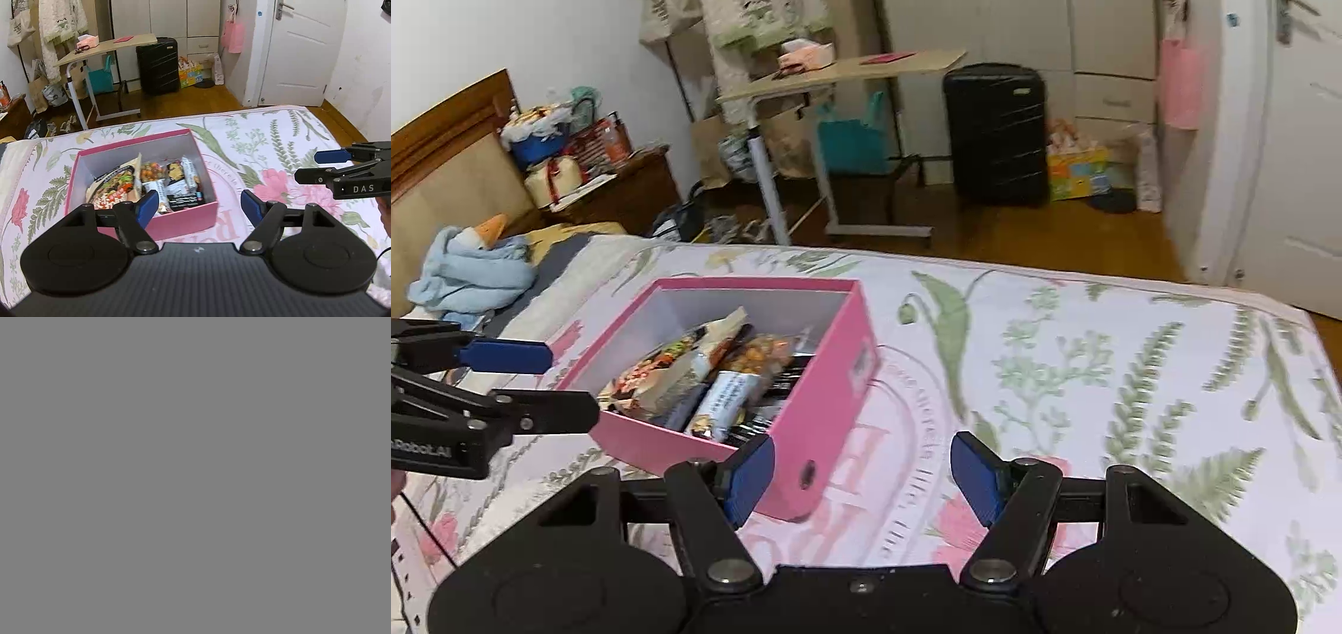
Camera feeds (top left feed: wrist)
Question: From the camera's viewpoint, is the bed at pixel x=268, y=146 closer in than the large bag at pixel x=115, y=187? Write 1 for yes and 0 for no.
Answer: 0

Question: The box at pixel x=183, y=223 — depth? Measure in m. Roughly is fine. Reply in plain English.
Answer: I'd say 0.30 metres.

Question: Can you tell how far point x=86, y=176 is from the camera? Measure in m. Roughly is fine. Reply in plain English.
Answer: I'd say 0.40 metres.

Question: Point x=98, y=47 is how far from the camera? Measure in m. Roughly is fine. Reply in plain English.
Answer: Somewhere near 0.82 metres.

